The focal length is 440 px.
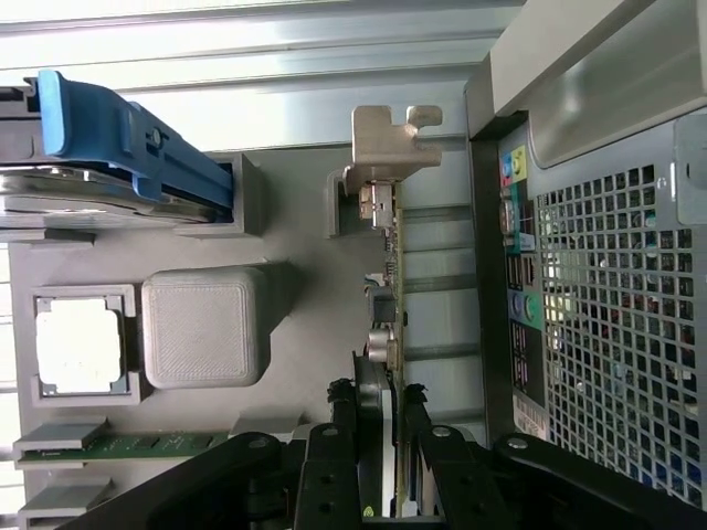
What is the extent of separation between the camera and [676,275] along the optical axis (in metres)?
0.11

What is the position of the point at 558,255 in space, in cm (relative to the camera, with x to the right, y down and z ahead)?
(8.4, -0.6, 17.8)

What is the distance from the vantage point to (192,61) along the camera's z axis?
9.61 inches

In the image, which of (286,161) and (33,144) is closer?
(33,144)

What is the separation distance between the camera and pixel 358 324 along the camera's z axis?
24.7cm

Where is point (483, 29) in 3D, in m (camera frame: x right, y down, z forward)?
(0.074, -0.136, 0.243)

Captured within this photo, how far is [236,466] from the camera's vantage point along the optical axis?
8.9 centimetres

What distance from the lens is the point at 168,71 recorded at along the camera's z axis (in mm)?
244

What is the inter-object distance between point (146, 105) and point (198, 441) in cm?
19.0

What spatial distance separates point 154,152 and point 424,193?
0.530ft

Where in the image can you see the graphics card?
[389, 277]

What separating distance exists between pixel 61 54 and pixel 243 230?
0.522ft

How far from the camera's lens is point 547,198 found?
7.19 inches

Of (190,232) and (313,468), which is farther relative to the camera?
(190,232)

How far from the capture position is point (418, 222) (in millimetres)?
250

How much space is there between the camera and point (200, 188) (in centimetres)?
16.2

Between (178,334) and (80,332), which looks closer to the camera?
(178,334)

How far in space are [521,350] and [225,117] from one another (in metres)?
0.20
